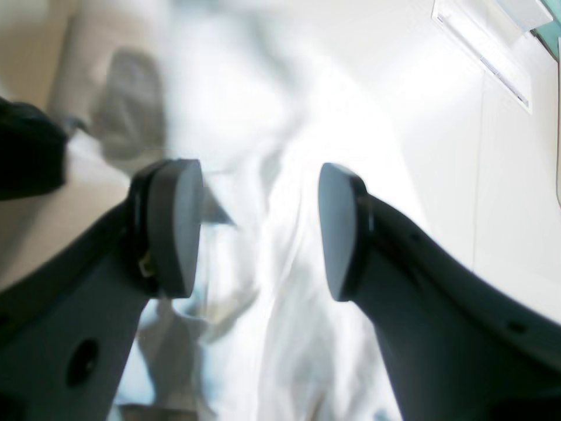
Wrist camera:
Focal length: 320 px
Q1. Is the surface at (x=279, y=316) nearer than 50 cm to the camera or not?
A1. Yep.

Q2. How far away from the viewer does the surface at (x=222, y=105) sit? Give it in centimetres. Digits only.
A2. 23.8

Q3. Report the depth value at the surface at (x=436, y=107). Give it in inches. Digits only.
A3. 15.8

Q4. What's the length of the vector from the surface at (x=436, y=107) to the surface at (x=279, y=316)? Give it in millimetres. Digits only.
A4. 328

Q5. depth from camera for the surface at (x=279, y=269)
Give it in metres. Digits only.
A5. 0.227

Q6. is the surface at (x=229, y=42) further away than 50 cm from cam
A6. Nope.

